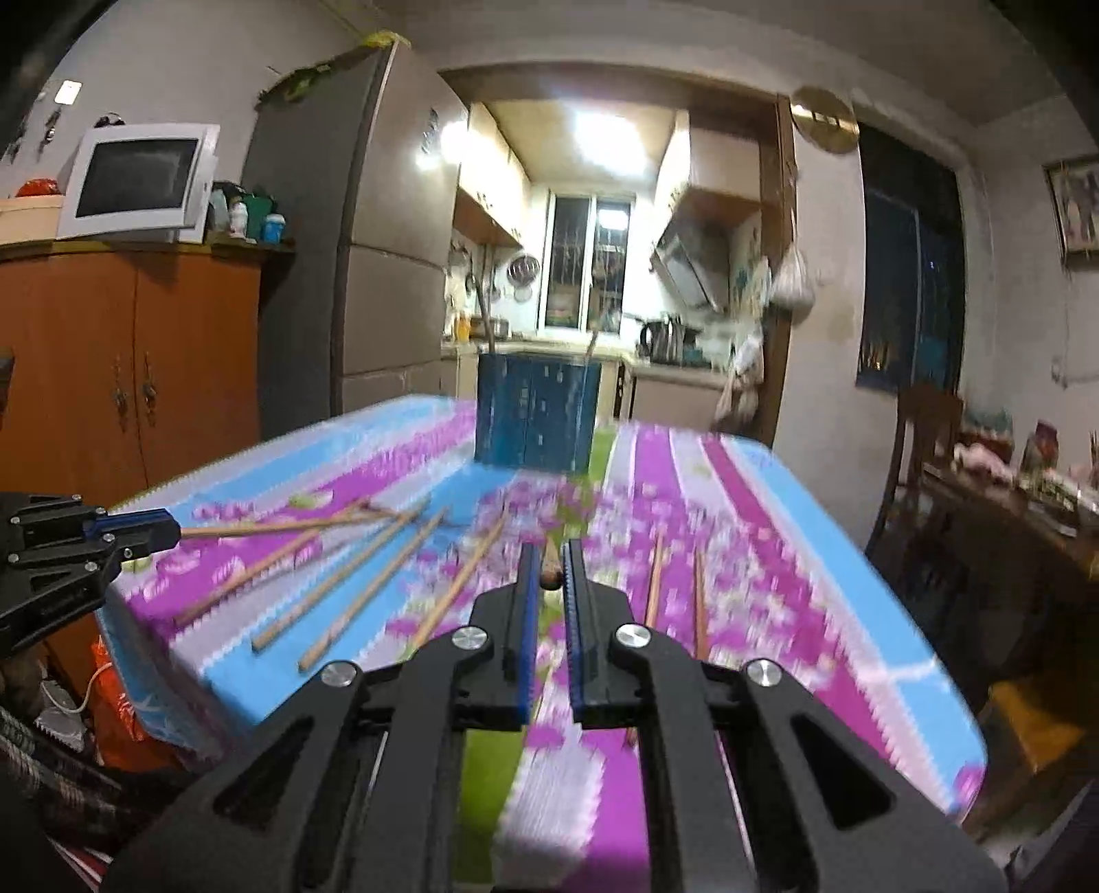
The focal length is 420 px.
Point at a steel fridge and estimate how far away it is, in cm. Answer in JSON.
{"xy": [349, 156], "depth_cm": 83.0}
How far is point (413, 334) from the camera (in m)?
1.291
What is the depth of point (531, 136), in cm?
235.3
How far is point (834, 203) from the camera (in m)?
1.219
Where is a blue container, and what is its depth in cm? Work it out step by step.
Position in the image: (536, 401)
Opposite edges: (477, 405), (595, 417)
Apparent size = √((595 − 477)² + (417 − 405)²) = 119 px
Real size ≈ 14.5 cm
Depth = focal length × real size / apparent size = 420 × 14.5 / 119 = 51.2 cm
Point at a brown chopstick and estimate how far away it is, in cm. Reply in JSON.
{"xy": [490, 538], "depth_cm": 35.0}
